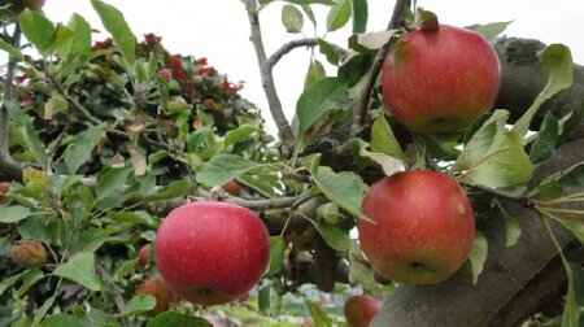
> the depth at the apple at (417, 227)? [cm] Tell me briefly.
74.6 centimetres or so.
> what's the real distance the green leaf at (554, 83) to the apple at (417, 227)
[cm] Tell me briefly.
~15.0 centimetres
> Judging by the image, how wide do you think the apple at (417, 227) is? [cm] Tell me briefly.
Approximately 8.0 centimetres.
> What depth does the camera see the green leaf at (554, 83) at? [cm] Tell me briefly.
I'd say 78.6 centimetres.
